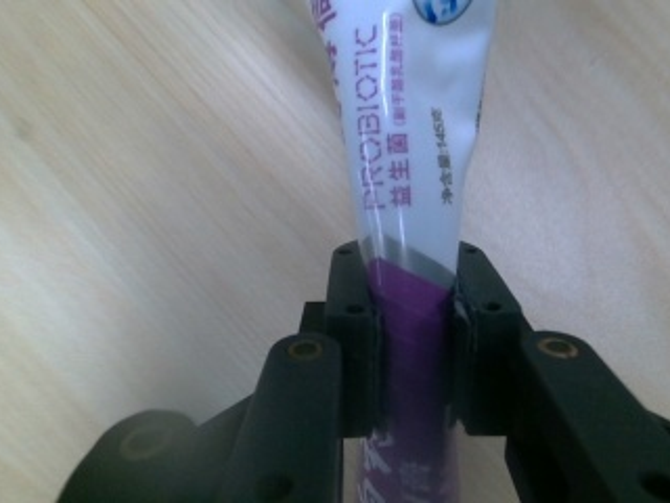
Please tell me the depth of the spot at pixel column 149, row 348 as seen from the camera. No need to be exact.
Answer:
Its depth is about 137 millimeters.
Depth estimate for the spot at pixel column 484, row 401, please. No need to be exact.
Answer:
78 millimeters or so.
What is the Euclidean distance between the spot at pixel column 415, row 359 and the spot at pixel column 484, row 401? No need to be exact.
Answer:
Approximately 14 millimeters.
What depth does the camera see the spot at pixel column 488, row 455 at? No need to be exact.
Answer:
The camera is 124 millimeters from the spot at pixel column 488, row 455.
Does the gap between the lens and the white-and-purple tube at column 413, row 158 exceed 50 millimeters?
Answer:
Yes
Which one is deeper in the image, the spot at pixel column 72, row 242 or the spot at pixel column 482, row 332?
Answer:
The more distant is the spot at pixel column 72, row 242.
